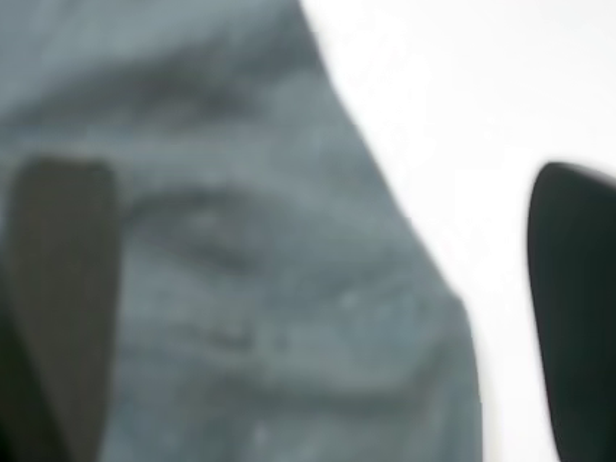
the t-shirt located at (263,451) compared to pixel (305,42), nearer: The t-shirt located at (263,451).
dist pixel (87,91) to the t-shirt located at (263,451): 10.6 cm.
camera-to-pixel (297,238) distance: 20.9 cm.
distance between pixel (202,416) and pixel (86,10): 11.6 cm.
lens-to-pixel (86,10) distance: 22.4 cm.
distance from camera to pixel (279,213): 21.0 cm.
pixel (196,78) camera range: 22.1 cm.
